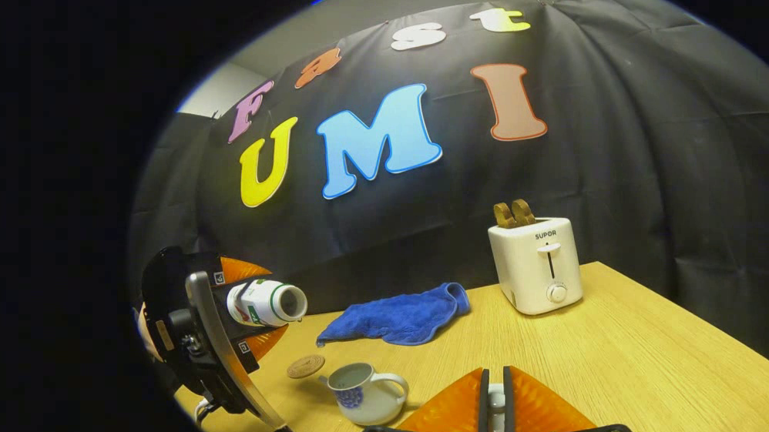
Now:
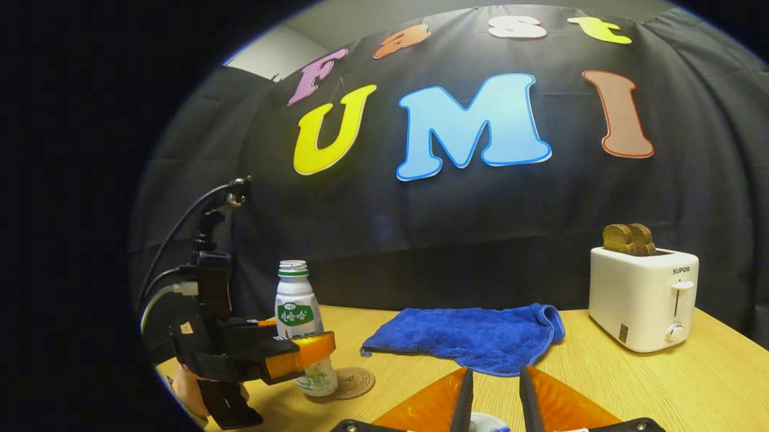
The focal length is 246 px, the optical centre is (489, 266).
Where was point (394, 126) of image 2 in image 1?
[316, 152]
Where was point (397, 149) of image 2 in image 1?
[321, 171]
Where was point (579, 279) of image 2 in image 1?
[487, 258]
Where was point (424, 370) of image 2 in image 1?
[360, 349]
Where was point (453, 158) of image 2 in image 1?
[363, 172]
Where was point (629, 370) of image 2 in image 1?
[516, 331]
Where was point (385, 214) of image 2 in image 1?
[320, 229]
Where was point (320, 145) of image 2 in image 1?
[260, 178]
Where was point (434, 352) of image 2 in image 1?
[367, 334]
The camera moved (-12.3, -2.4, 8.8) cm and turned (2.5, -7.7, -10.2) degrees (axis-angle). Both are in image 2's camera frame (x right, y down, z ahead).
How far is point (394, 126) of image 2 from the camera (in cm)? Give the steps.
Same point in image 1: (316, 152)
Lens distortion: too large to triangulate
Depth by eye ~ 52.6 cm
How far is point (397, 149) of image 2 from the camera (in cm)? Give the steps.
Same point in image 1: (321, 171)
Lens distortion: too large to triangulate
Depth by eye ~ 53.8 cm
